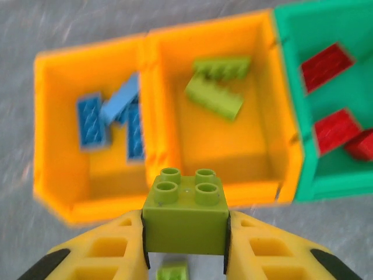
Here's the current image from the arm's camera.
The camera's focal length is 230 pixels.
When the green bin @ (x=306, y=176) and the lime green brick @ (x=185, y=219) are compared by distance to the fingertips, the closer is the lime green brick.
